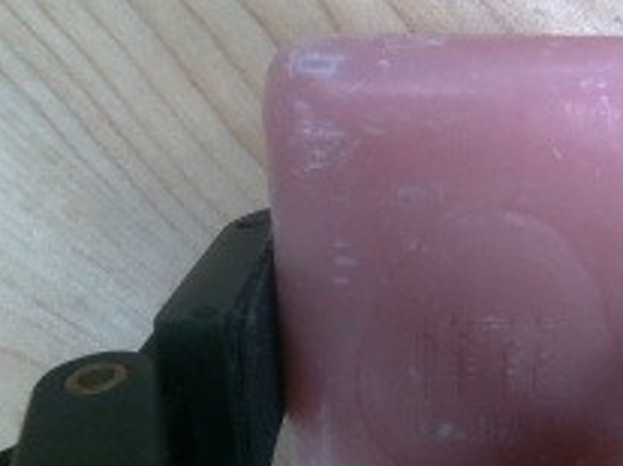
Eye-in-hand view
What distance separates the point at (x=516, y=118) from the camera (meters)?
about 0.064 meters
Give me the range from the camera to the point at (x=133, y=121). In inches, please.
about 4.5 inches
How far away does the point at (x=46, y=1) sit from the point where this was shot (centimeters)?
about 11.1 centimeters
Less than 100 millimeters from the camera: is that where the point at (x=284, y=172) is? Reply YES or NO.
YES
